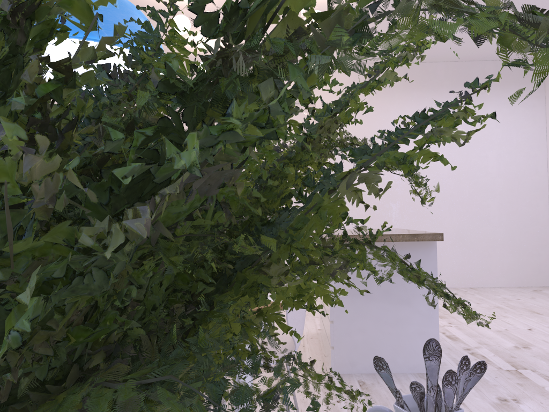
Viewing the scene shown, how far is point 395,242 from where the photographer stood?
113 inches

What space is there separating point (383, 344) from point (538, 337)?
1.56m

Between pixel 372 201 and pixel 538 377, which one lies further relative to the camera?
pixel 372 201

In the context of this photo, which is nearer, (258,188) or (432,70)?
(258,188)

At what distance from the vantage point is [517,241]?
610 cm

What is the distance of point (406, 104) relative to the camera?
6.19 metres

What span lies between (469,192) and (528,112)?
4.19ft

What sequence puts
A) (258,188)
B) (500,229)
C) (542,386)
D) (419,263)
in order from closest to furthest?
(419,263)
(258,188)
(542,386)
(500,229)

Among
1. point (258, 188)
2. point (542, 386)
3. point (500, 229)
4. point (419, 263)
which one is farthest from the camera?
point (500, 229)

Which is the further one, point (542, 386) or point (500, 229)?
point (500, 229)

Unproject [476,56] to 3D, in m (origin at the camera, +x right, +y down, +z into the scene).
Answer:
(2.54, -1.89, 5.98)

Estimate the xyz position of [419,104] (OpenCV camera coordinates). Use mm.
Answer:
(1885, -1320, 6179)

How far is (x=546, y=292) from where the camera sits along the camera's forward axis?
18.4 feet

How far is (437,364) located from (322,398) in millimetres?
2188

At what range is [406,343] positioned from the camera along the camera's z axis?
286 centimetres

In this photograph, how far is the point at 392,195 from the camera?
6.16m

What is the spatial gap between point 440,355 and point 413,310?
2529 mm

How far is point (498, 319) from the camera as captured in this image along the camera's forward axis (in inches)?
167

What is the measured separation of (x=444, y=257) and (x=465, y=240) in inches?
13.9

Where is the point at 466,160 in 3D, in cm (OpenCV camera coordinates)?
(248, -59, 614)

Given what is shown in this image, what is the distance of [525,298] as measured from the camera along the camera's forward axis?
5300mm

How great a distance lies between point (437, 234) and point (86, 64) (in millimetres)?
2719

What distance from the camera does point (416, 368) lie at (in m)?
2.86
